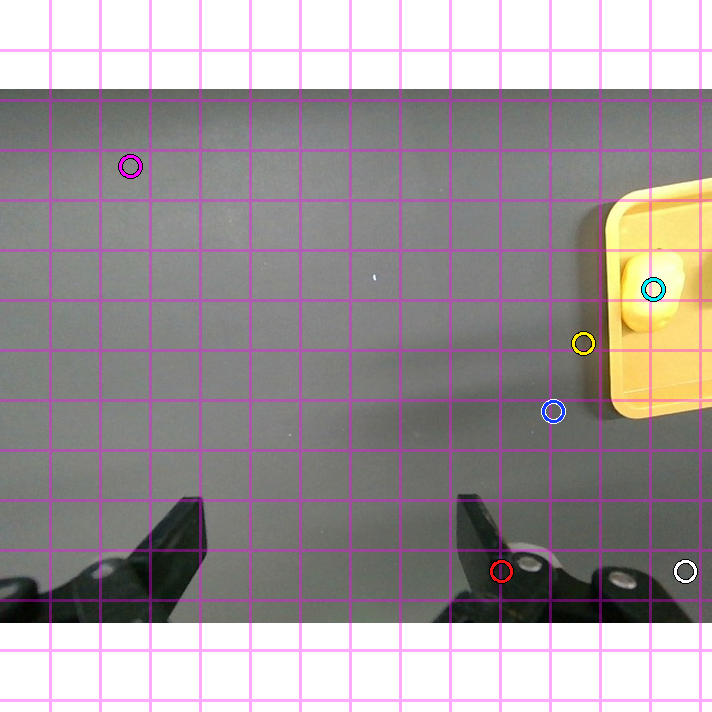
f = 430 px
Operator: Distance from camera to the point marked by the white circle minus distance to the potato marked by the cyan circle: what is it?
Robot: approximately 13.6 cm
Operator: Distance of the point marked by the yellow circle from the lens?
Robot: approximately 52.1 cm
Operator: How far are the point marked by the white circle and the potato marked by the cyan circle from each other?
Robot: approximately 41.7 cm
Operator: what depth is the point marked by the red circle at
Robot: approximately 10.6 cm
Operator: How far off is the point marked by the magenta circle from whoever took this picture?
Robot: approximately 46.7 cm
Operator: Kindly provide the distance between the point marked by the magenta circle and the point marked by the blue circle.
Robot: approximately 57.0 cm
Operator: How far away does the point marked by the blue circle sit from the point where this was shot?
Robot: approximately 54.0 cm
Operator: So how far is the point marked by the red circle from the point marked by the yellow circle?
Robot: approximately 48.4 cm
